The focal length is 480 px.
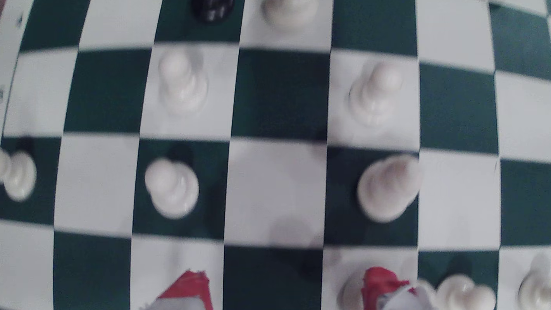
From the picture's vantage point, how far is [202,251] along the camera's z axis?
172 mm

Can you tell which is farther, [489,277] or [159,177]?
[489,277]

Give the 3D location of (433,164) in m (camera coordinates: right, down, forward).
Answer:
(0.062, 0.003, 0.180)

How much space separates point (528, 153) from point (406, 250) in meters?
0.07

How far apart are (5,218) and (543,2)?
10.85 inches

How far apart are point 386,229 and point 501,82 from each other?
0.08m

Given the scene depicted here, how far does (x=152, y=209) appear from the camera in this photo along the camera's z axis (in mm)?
175

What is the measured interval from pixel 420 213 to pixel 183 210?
89 millimetres

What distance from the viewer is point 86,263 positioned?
170 millimetres

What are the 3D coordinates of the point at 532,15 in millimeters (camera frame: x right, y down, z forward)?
(123, -72, 195)

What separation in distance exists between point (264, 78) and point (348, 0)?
50 mm

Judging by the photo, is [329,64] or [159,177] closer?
[159,177]

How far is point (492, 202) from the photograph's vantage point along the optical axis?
0.18m

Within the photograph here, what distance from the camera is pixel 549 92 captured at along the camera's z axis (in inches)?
7.42

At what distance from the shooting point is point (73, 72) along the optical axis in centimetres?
18.3

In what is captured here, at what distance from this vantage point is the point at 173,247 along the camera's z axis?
0.564 ft

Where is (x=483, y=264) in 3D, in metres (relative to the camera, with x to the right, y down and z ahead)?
(0.083, 0.043, 0.173)

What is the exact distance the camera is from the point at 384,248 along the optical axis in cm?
17.4

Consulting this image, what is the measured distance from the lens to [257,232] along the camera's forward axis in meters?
0.17

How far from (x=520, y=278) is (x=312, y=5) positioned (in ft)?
0.46
